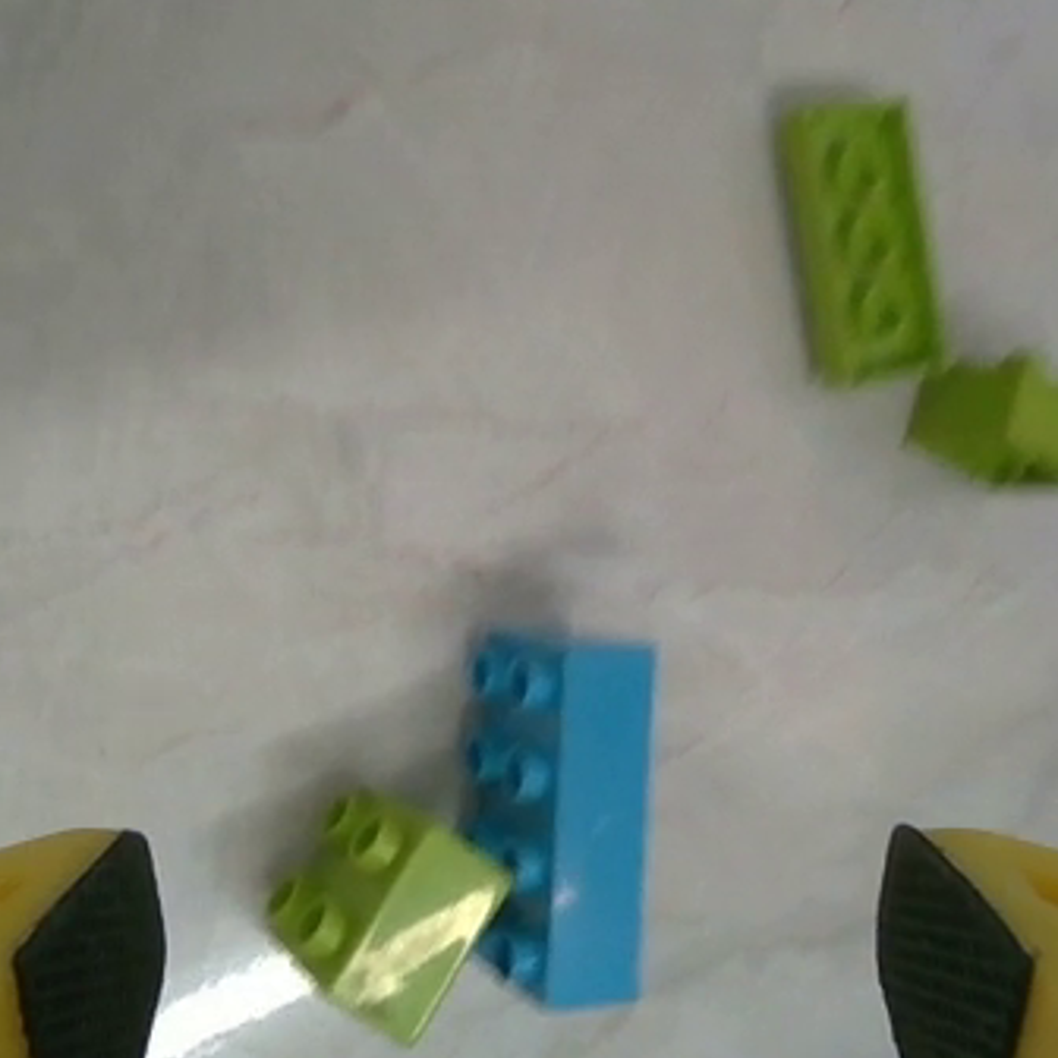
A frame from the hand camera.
Prompt: When the small lime brick @ (382, 911) is moved to the longer green brick @ (858, 237), does it go right or left in the photo?
A. left
B. right
Response: B. right

Prompt: Compared to the blue brick @ (577, 820), does the longer green brick @ (858, 237) lie to the left or the right in this wrist-camera image?
A. left
B. right
Response: B. right

Prompt: Moving the small lime brick @ (382, 911) toward the longer green brick @ (858, 237): up or down, as seen in the picture?
A. down
B. up
Response: B. up

Prompt: For grasp planning: is the width of the small lime brick @ (382, 911) less than 1 centimeter?
A. Yes
B. No
Response: B. No

Prompt: With respect to the picture, does the blue brick @ (577, 820) head down or up to reach the longer green brick @ (858, 237)?
A. up
B. down
Response: A. up

